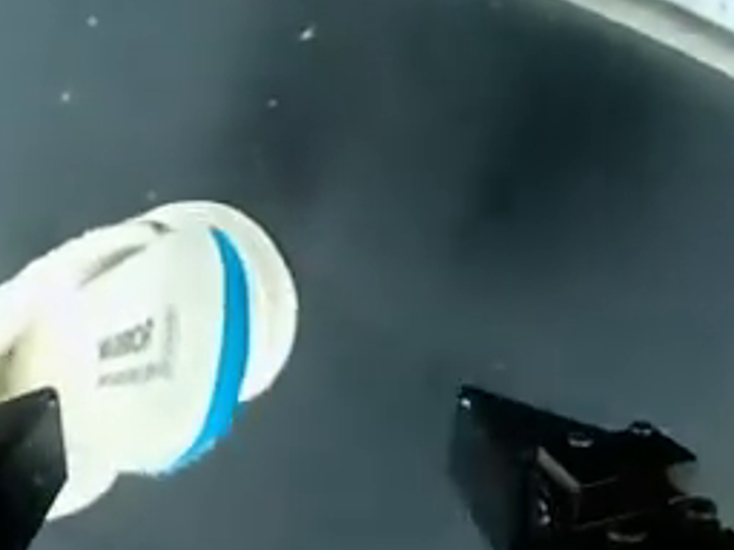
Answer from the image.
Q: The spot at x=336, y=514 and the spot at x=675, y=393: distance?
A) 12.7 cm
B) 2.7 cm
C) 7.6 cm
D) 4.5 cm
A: A) 12.7 cm
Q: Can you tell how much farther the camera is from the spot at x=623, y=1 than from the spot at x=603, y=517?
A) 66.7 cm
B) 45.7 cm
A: A) 66.7 cm
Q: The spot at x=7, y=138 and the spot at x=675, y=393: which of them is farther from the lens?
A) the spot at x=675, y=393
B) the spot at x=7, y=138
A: B) the spot at x=7, y=138
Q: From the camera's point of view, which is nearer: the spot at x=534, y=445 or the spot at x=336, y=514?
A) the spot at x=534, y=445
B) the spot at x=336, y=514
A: A) the spot at x=534, y=445
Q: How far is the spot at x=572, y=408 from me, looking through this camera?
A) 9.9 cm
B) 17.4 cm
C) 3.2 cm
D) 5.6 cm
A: B) 17.4 cm
